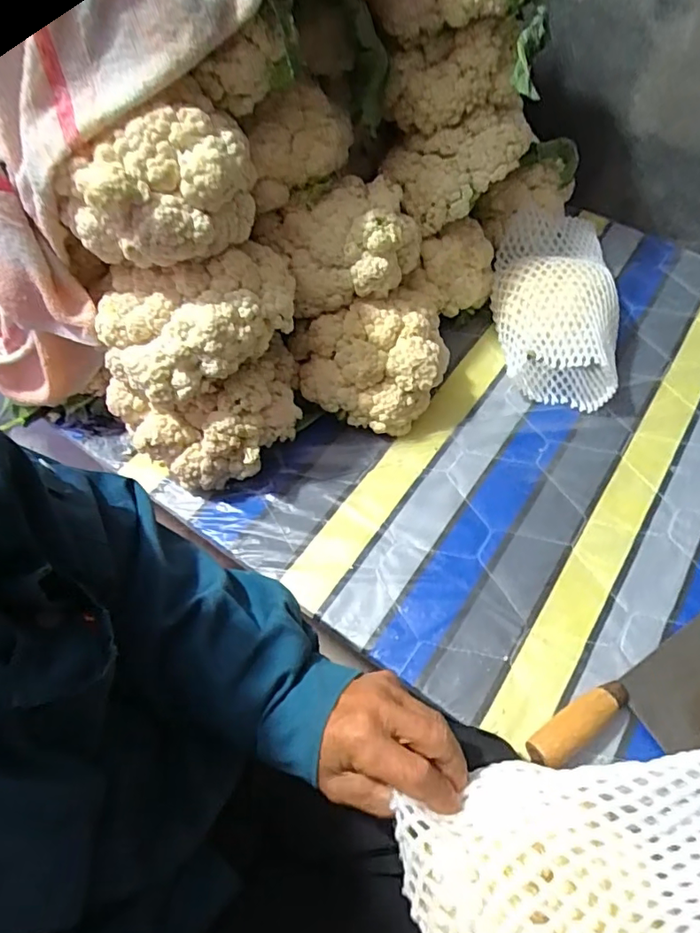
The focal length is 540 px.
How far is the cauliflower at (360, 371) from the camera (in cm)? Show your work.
Edges: (293, 356), (450, 356)
True size ≈ 17.8 cm
Apparent size = 450 − 293 = 157 px
Depth = focal length × true size / apparent size = 540 × 17.8 / 157 = 61.2 cm
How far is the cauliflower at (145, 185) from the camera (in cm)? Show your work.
Edges: (59, 183), (255, 183)
True size ≈ 15.2 cm
Apparent size = 255 − 59 = 196 px
Depth = focal length × true size / apparent size = 540 × 15.2 / 196 = 41.9 cm
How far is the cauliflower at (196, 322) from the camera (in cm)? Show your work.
Edges: (94, 322), (293, 322)
True size ≈ 17.8 cm
Apparent size = 293 − 94 = 199 px
Depth = focal length × true size / apparent size = 540 × 17.8 / 199 = 48.3 cm
